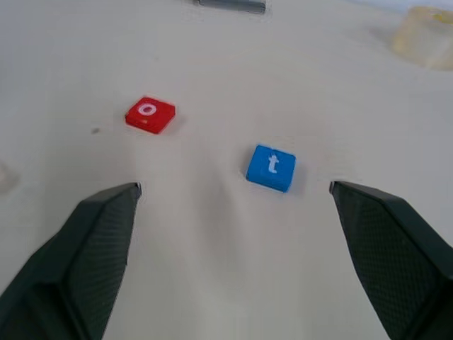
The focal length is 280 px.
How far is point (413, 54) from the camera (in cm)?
37.7
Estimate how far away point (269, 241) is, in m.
0.17
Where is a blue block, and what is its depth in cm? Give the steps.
Location: (271, 168)
Opposite edges: (250, 161), (292, 174)
Apparent size = √((292 − 250)² + (174 − 161)²) = 44 px
True size ≈ 3.1 cm
Distance = focal length × true size / apparent size = 280 × 3.1 / 44 = 19.7 cm
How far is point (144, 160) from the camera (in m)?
0.20
